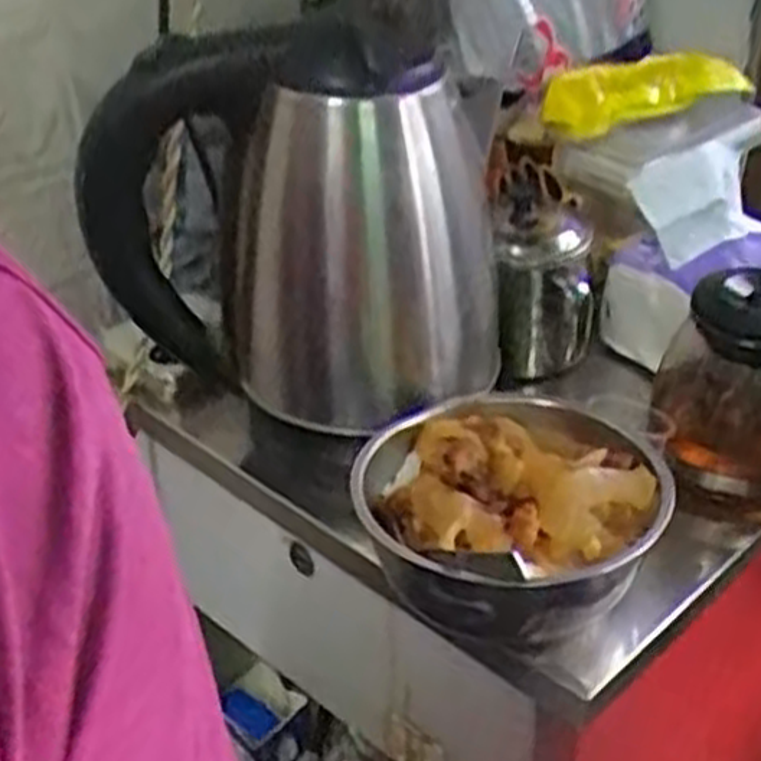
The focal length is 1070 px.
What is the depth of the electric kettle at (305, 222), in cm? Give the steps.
Endpoints: (77, 217), (489, 217)
Actual size: about 24.2 cm
Apparent size = 489 - 77 = 412 px
Depth = focal length * actual size / apparent size = 1070 * 24.2 / 412 = 62.8 cm
